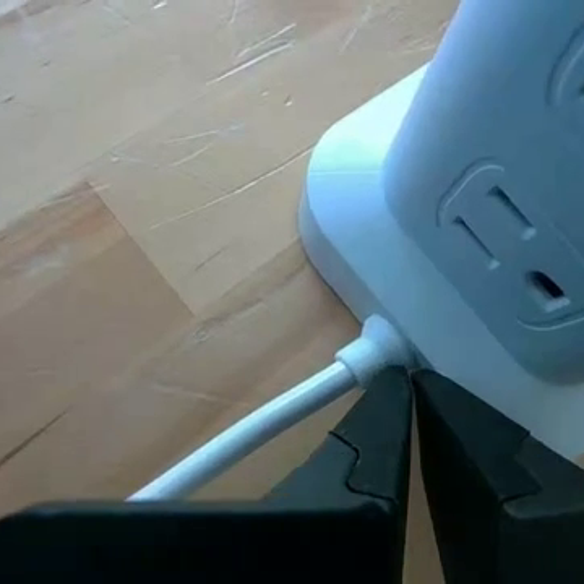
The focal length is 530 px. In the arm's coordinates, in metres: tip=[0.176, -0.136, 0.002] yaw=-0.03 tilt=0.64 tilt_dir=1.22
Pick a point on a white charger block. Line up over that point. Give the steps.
White charger block: pixel (385, 278)
Going straight down, the gripper lands at: (395, 392)
Offset right in the picture ≈ -0.007 m
Offset up in the picture ≈ 0.022 m
Picture right, in the arm's axes = (cos(yaw), sin(yaw)) = (cos(-0.03), sin(-0.03)) = (1.000, -0.030)
Picture up, in the arm's axes = (-sin(yaw), cos(yaw)) = (0.030, 1.000)
Move = offset right × picture right + offset up × picture up = -0.007 × (1.000, -0.030) + 0.022 × (0.030, 1.000) = (-0.006, 0.022) m
Goal = tip + move = (0.176, -0.136) + (-0.006, 0.022) = (0.170, -0.114) m
Length of the move = √((-0.006)² + 0.022²) = 0.023 m
Lined up before the move (within 0.02 m)? 0.023 ≥ 0.02, so no
